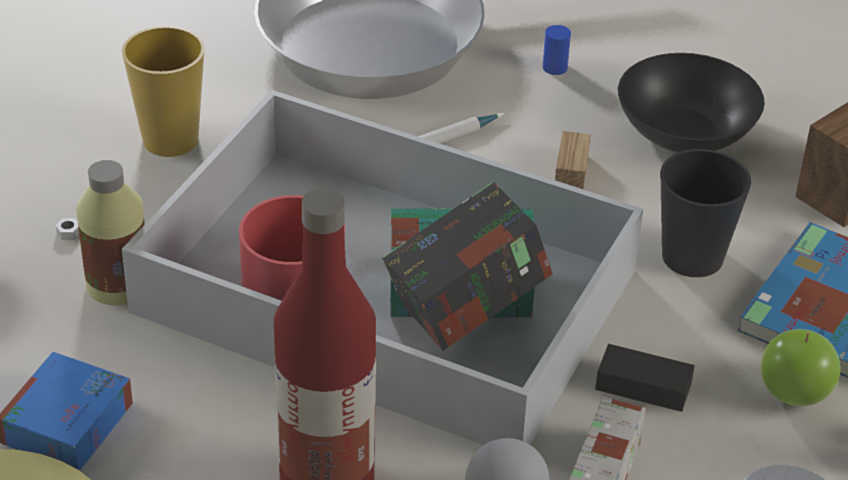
more remote of the block at (644,377) and the bowl at (690,101): the bowl
depth reading for the bottle at (107,230): 1.6m
farther item, point (373,380) vs point (114,126): point (114,126)
